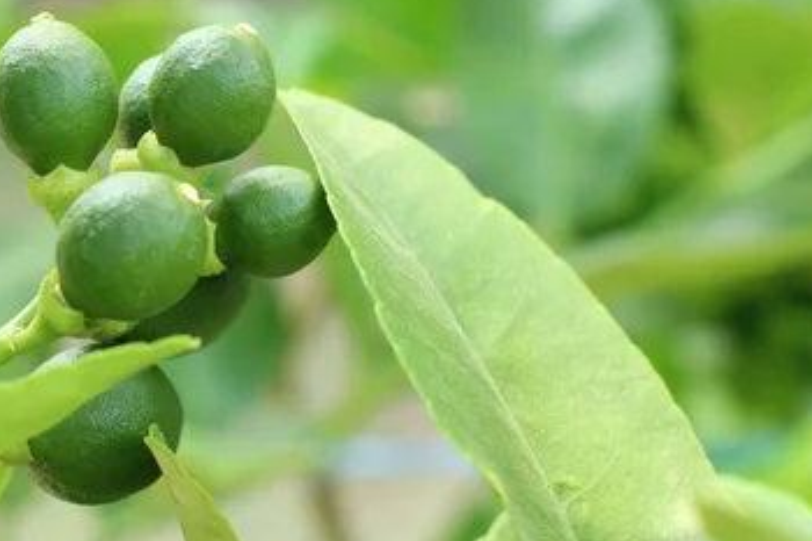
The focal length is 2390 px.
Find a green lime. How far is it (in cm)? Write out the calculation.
Pixel: (54, 96)
Edges: (42, 15), (66, 166)
Apparent size = √((66 - 42)² + (166 - 15)²) = 153 px
Actual size ≈ 2.0 cm
Depth = focal length · actual size / apparent size = 2390 · 2.0 / 153 = 31.2 cm
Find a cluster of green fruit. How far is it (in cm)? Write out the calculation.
Pixel: (149, 219)
Edges: (131, 493), (158, 56)
Apparent size = √((158 - 131)² + (493 - 56)²) = 438 px
Actual size ≈ 5.6 cm
Depth = focal length · actual size / apparent size = 2390 · 5.6 / 438 = 30.6 cm
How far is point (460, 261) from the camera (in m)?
0.313
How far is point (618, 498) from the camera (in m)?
0.307
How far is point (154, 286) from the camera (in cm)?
28.8
